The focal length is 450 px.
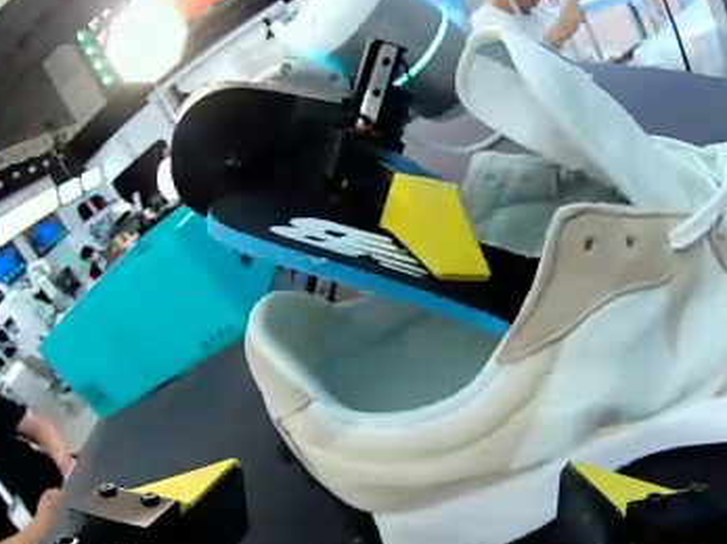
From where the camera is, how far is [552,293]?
0.109 m

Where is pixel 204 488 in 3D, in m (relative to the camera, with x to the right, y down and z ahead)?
(-0.035, 0.046, 0.083)

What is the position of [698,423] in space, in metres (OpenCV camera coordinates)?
(0.121, 0.054, 0.121)

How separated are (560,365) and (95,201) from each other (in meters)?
7.072

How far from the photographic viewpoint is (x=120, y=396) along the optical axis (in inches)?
19.89

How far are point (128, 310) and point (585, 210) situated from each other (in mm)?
473

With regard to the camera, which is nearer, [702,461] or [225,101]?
[702,461]

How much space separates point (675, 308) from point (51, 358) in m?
0.640

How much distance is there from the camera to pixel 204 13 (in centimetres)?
512.5

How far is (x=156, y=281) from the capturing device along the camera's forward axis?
43.5 centimetres

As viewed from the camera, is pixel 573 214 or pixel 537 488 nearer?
pixel 573 214

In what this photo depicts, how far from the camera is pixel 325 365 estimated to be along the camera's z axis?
0.154 meters

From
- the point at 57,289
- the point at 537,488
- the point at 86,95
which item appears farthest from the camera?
the point at 86,95

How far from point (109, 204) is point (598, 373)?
22.936 ft

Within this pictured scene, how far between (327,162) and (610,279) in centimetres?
13.4

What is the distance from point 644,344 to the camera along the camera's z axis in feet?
0.371

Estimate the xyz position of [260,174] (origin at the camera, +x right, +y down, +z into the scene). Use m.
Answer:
(-0.049, -0.047, 0.205)

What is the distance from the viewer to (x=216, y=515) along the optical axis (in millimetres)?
86

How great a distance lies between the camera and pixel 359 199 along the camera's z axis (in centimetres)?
18.9

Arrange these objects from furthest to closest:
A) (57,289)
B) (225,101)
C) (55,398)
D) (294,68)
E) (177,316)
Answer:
1. (57,289)
2. (55,398)
3. (177,316)
4. (294,68)
5. (225,101)

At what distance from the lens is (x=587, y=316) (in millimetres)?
109

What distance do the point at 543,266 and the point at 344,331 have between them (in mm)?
87

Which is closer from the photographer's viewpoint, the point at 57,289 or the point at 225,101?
the point at 225,101
